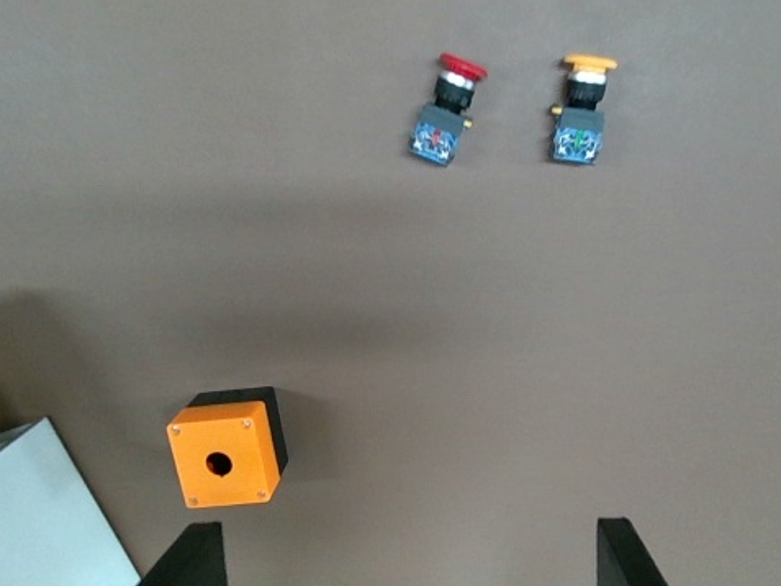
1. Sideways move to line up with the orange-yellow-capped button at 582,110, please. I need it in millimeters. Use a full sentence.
In the left-right direction, the orange-yellow-capped button at 582,110 is displaced from the claw by 111 mm right.
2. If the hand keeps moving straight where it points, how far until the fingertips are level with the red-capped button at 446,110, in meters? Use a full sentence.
For the fingertips to be even with the red-capped button at 446,110, the arm must advance 0.333 m.
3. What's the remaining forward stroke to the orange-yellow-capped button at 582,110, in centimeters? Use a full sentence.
The approach-axis offset between the TCP and the orange-yellow-capped button at 582,110 is 33.0 cm.
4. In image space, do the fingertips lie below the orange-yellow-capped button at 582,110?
Yes.
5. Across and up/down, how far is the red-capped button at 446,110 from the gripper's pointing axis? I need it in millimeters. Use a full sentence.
The alignment correction needed for the red-capped button at 446,110 in the end effector's frame is 9 mm right and 165 mm up.
